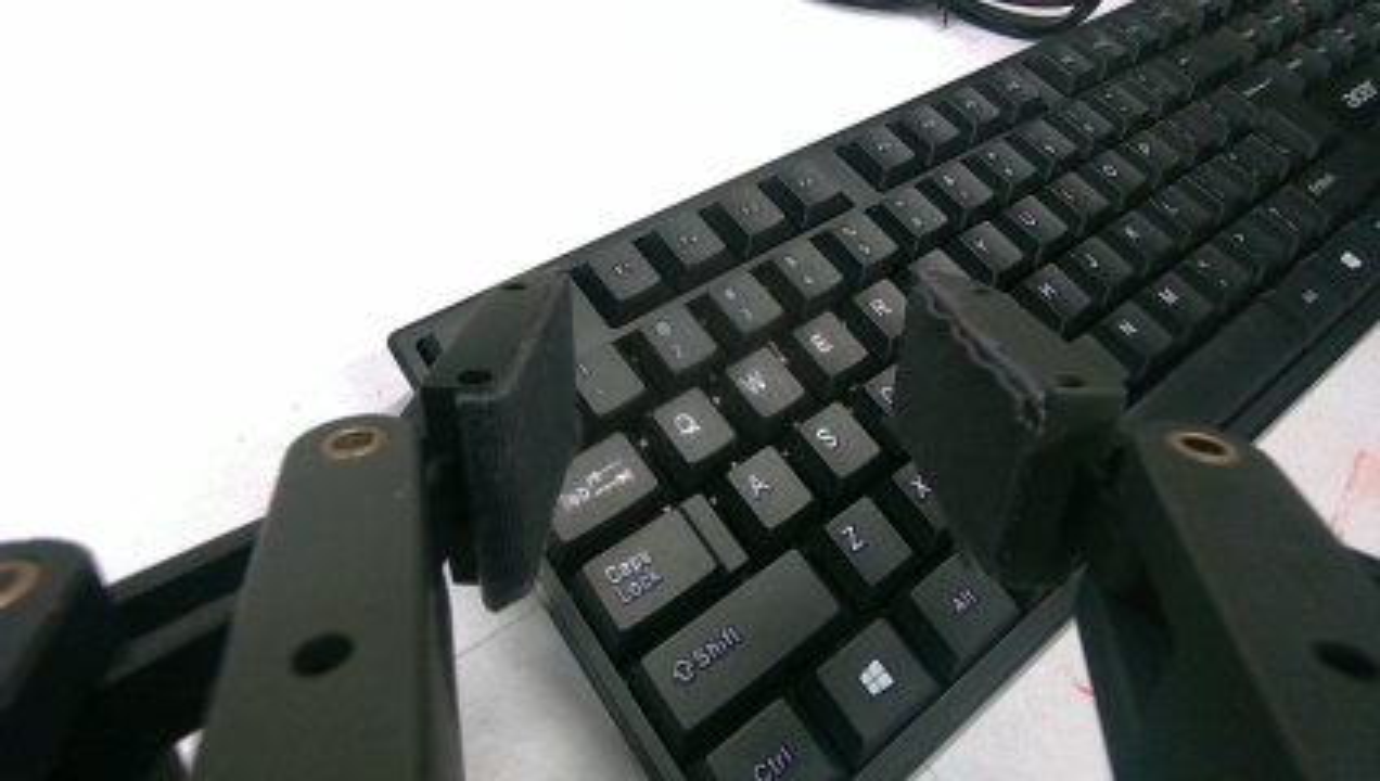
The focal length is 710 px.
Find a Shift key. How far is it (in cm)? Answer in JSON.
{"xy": [707, 675], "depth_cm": 12.0}
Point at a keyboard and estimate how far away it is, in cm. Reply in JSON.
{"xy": [1134, 174], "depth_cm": 20.1}
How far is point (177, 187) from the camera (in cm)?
18.5
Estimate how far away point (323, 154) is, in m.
0.197
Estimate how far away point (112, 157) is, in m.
0.188
